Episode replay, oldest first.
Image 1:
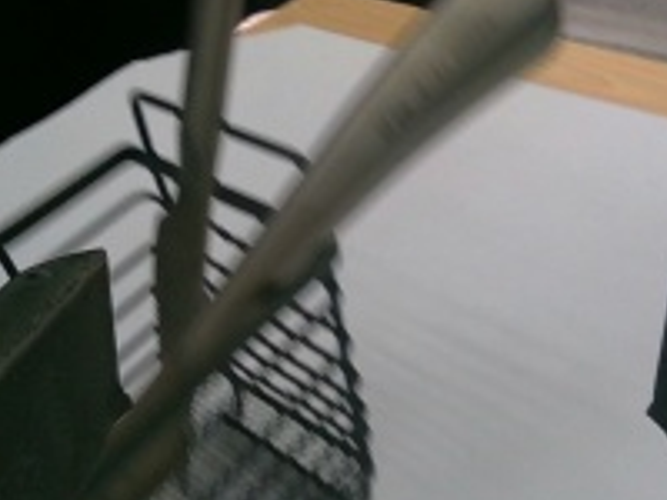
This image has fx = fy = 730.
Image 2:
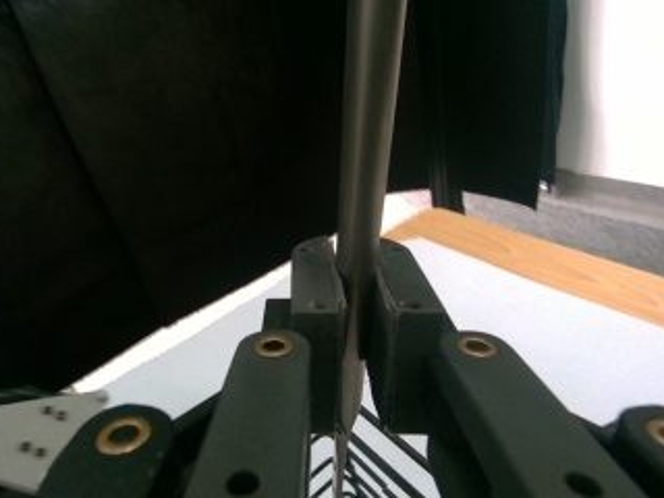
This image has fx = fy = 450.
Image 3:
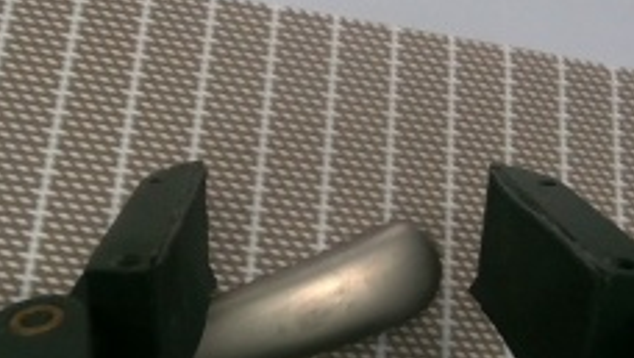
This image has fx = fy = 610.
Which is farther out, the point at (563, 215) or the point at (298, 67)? point at (298, 67)
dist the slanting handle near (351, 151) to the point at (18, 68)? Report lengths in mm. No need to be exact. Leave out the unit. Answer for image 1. 1227
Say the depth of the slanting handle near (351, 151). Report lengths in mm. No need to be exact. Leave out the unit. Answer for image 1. 141
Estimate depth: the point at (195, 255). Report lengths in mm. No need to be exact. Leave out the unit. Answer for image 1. 182
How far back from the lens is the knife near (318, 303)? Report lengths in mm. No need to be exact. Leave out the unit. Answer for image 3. 105
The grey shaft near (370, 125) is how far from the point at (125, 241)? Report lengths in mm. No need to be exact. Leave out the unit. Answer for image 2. 1144
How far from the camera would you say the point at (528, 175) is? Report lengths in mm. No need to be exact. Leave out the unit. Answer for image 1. 379
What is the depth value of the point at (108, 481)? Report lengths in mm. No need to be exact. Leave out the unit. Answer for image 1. 186
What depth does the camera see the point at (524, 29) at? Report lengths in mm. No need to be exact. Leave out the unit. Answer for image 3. 137
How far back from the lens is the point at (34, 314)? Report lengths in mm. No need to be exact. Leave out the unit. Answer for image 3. 65
